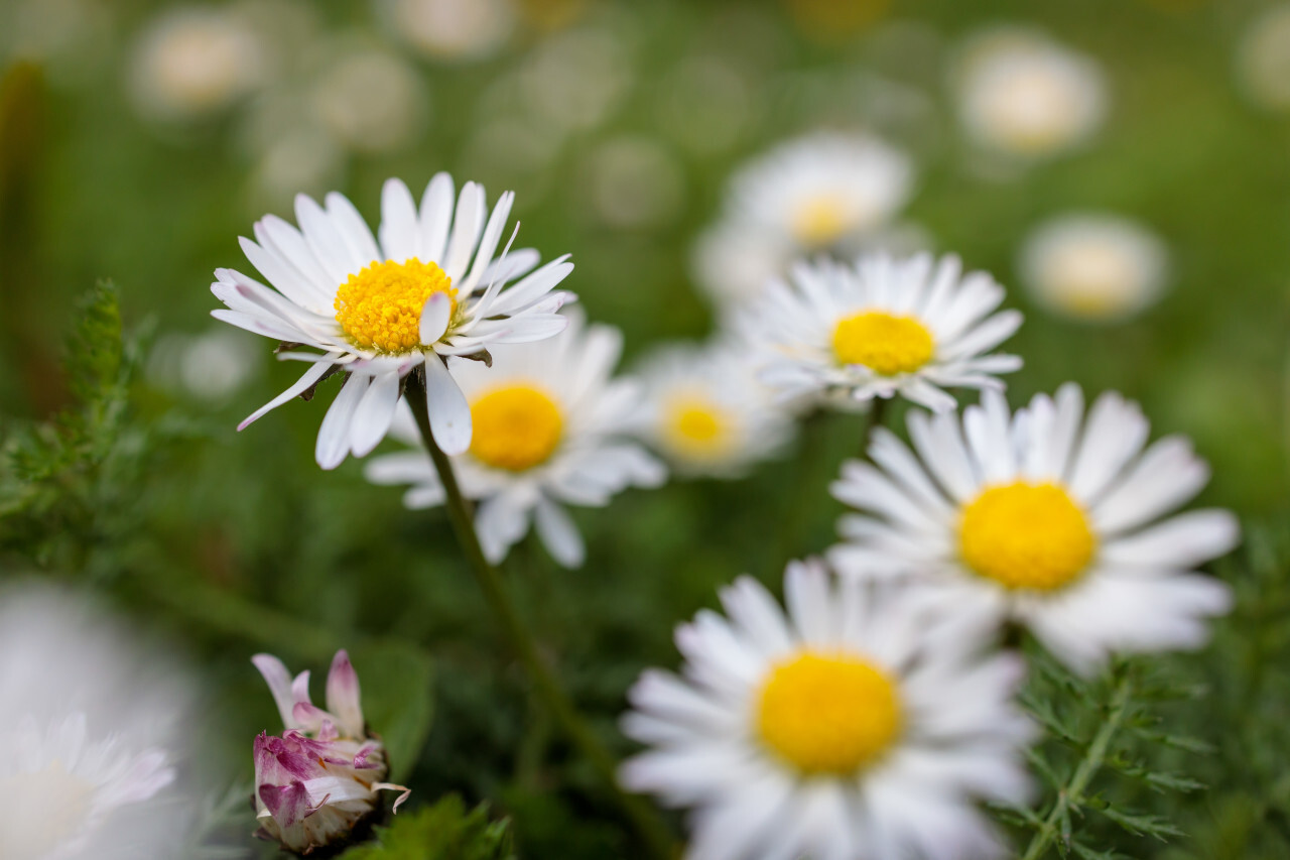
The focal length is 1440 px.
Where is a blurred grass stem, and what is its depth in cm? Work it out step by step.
Position in the image: (525, 642)
Edges: (409, 378), (653, 855)
Apparent size = sqrt((653 - 409)^2 + (855 - 378)^2) = 536 px
Real size: about 3.4 cm
Depth = focal length * real size / apparent size = 1440 * 3.4 / 536 = 9.1 cm
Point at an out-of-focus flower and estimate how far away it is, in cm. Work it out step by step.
Position in the image: (829, 729)
Edges: (625, 717), (1031, 736)
Apparent size = sqrt((1031 - 625)^2 + (736 - 717)^2) = 406 px
Real size: about 2.2 cm
Depth = focal length * real size / apparent size = 1440 * 2.2 / 406 = 7.8 cm
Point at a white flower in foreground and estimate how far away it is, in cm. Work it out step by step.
Position in the image: (1044, 523)
Edges: (843, 477), (1226, 585)
Apparent size = sqrt((1226 - 843)^2 + (585 - 477)^2) = 398 px
Real size: about 2.4 cm
Depth = focal length * real size / apparent size = 1440 * 2.4 / 398 = 8.7 cm
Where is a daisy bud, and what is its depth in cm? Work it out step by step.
Position in the image: (316, 762)
Edges: (318, 847), (337, 653)
Apparent size = sqrt((337 - 318)^2 + (847 - 653)^2) = 195 px
Real size: about 1.1 cm
Depth = focal length * real size / apparent size = 1440 * 1.1 / 195 = 8.1 cm
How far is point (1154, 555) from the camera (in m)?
0.085
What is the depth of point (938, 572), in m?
0.085
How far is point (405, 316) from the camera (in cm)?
8.3
